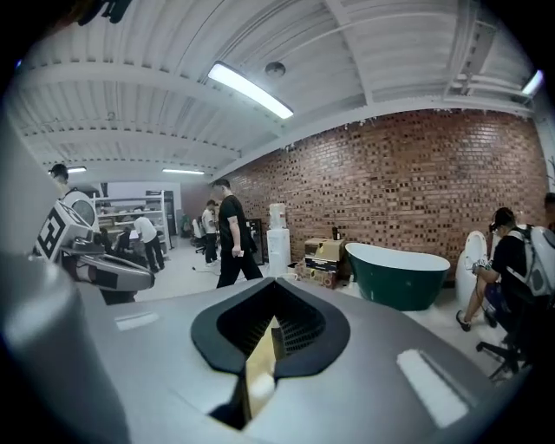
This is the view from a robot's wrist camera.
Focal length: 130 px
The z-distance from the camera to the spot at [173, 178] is 4.085 metres.
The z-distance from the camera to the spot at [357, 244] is 1.623 metres.
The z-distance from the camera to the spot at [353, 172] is 1.668 metres.
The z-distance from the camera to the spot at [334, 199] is 1.889 metres.
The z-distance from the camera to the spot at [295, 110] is 1.870 metres.
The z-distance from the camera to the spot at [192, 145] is 2.489 metres.
